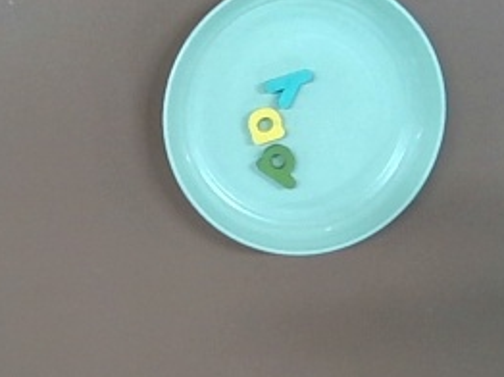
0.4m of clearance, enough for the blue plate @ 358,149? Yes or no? yes
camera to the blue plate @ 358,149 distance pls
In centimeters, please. 55cm
